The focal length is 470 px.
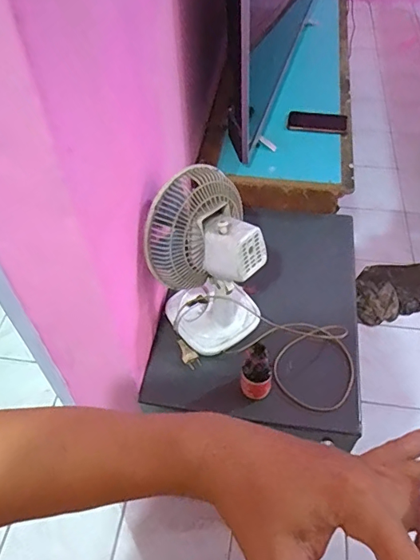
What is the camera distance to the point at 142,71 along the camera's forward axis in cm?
74.0

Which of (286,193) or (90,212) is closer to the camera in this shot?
(90,212)

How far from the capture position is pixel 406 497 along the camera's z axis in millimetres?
248

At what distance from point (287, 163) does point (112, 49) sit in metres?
0.591

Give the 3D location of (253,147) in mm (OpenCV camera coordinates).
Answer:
(108, -328, 1148)

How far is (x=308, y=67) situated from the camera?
61.30 inches

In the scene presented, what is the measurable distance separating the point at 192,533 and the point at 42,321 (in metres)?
0.825

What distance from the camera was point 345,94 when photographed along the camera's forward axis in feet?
4.361

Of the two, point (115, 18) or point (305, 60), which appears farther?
point (305, 60)

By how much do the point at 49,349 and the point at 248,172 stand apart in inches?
24.07

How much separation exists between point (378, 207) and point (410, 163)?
394 mm

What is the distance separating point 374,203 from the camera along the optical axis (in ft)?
6.772

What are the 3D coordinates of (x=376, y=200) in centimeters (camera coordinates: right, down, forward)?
(74.1, -35.5, 207.0)

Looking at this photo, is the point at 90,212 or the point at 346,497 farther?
the point at 90,212

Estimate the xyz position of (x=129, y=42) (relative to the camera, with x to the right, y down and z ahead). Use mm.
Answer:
(-119, -354, 682)

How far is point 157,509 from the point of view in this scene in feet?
4.284

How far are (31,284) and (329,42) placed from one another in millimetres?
1494

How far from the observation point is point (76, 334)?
0.775 meters

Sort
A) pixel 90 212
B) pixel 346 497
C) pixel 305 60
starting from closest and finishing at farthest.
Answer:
pixel 346 497 < pixel 90 212 < pixel 305 60

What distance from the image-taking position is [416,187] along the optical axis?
7.036 feet

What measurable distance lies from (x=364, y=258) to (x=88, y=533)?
136.1cm

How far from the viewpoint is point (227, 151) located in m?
1.117

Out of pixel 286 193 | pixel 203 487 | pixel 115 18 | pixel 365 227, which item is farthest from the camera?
pixel 365 227
